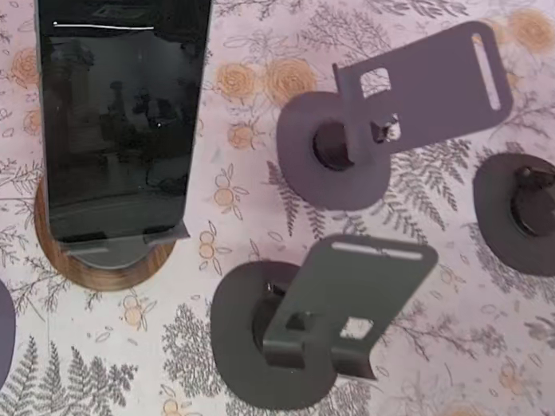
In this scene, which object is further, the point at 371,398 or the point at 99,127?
the point at 371,398

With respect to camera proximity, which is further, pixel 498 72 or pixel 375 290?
pixel 498 72

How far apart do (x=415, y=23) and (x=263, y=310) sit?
0.251m

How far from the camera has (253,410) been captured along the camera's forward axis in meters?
0.343

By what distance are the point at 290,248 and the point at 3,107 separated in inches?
8.31

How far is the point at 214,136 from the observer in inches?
14.69

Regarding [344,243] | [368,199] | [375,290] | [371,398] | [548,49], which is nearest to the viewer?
[344,243]

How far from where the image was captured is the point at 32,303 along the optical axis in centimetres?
30.5

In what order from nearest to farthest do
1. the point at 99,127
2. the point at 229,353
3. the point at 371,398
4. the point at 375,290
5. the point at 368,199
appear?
the point at 99,127, the point at 375,290, the point at 229,353, the point at 371,398, the point at 368,199

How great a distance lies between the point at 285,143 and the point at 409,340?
5.54 inches

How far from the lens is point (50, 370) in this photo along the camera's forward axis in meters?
0.302

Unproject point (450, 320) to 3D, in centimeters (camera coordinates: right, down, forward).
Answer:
(10.4, 6.6, 40.5)

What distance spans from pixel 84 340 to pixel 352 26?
0.968 feet

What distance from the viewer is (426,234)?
0.414m

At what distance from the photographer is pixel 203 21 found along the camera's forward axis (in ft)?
0.701

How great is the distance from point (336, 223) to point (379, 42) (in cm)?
14.4

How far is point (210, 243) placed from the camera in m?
0.355

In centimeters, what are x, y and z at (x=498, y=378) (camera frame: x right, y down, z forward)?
(13.1, 9.8, 40.7)

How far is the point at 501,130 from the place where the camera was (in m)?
0.459

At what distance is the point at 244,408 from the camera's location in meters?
0.341

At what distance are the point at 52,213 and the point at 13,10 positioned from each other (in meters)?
0.183

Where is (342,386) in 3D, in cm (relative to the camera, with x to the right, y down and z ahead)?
(3.4, 10.0, 36.7)

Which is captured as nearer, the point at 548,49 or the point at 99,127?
the point at 99,127
